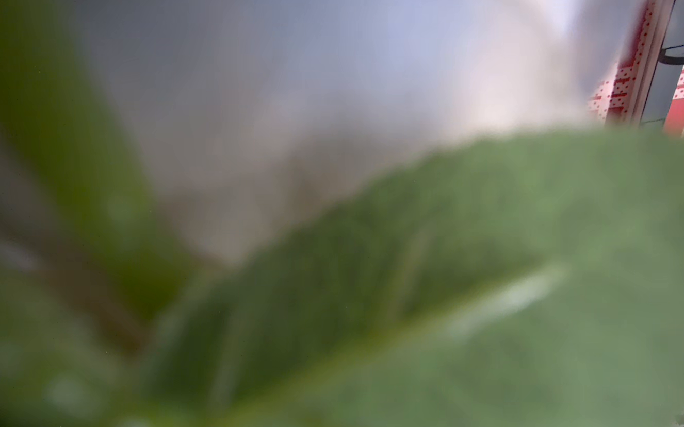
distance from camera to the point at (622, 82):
44.8cm
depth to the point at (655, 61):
39.9cm
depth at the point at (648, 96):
41.5cm
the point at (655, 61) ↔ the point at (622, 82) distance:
5.0cm
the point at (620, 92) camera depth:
45.5cm
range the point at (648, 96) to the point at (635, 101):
2.6cm
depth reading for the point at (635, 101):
44.0cm
